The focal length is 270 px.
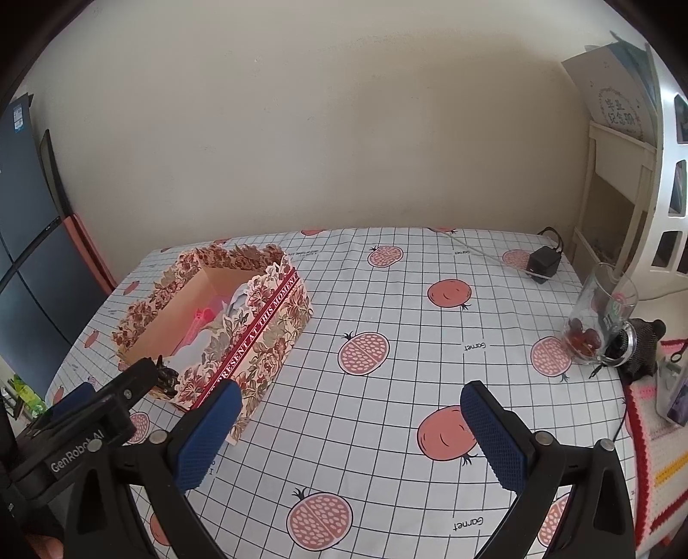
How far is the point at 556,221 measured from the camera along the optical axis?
46.9 centimetres

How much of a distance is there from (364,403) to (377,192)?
1.511 ft

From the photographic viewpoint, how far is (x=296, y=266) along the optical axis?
1.648ft

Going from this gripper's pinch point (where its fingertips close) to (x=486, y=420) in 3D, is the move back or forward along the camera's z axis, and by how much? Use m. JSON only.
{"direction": "back", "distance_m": 0.048}

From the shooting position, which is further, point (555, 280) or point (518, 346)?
point (555, 280)

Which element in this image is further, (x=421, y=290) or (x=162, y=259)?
(x=162, y=259)

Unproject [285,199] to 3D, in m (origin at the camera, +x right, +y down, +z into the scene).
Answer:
(-0.161, -0.266, 0.625)

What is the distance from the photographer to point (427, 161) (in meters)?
0.481

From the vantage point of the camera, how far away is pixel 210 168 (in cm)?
59.6

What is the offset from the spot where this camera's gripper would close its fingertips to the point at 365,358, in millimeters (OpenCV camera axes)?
(20, 33, 200)

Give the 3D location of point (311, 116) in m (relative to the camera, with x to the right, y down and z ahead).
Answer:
(-0.080, -0.403, 0.462)

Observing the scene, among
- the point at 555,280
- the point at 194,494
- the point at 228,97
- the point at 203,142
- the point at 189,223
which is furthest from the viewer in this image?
the point at 189,223

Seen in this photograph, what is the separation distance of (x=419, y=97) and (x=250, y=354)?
0.534m

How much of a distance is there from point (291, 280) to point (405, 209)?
0.364 m

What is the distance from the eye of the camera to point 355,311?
39.3 cm

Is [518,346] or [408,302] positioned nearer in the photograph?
[518,346]

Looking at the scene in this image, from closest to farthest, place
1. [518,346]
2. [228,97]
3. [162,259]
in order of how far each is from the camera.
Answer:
[518,346], [228,97], [162,259]

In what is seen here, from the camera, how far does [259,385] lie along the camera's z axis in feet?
0.982

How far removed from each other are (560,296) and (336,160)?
52.4cm

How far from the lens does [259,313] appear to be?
0.290m

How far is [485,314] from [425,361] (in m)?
0.119

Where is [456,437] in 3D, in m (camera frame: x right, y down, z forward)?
(0.112, 0.140, 0.235)

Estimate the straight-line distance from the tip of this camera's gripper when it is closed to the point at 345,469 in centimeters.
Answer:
16.8

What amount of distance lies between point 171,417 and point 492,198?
73.0cm

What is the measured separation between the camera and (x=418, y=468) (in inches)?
8.66

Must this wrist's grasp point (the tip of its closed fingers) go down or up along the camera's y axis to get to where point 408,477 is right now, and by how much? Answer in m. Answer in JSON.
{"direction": "down", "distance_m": 0.134}

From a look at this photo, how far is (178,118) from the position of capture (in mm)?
486
